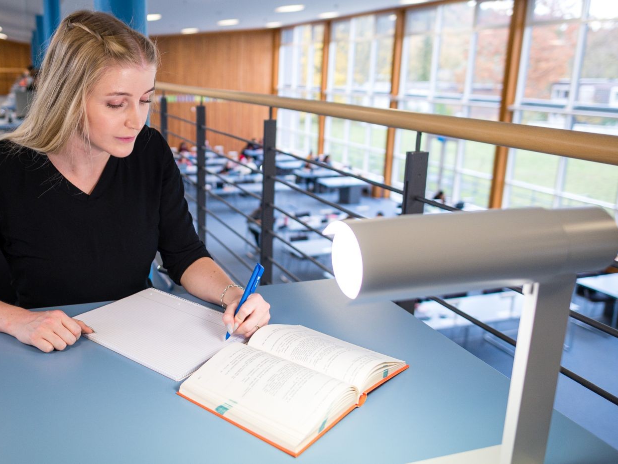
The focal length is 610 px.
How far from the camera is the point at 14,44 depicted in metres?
21.1

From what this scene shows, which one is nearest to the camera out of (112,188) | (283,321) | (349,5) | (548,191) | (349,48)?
(283,321)

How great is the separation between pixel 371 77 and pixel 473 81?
2.71m

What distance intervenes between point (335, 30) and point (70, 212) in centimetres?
1254

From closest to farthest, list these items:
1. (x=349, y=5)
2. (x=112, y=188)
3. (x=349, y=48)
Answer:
1. (x=112, y=188)
2. (x=349, y=5)
3. (x=349, y=48)

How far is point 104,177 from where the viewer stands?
3.88 feet

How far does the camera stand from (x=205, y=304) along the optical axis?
43.0 inches

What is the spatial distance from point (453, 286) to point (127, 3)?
7.74 ft

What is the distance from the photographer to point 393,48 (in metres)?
11.0

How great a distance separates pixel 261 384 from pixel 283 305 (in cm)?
32

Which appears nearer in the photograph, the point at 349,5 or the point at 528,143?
the point at 528,143

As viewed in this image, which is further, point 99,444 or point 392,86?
point 392,86

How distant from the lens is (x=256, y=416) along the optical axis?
26.7 inches

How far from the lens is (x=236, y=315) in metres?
0.88

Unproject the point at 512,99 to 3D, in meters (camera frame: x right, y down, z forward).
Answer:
(2.82, -1.84, 8.90)

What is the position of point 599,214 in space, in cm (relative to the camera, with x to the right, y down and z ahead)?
(20, -1, 44)

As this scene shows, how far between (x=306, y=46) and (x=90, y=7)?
1188cm

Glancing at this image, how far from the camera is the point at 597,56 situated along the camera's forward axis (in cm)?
770

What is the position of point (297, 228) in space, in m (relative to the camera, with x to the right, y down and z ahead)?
(-0.16, -0.04, 7.93)

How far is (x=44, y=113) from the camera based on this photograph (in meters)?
1.07

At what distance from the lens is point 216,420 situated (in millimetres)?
688

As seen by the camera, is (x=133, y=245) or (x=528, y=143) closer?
(x=528, y=143)

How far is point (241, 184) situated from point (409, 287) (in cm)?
1008
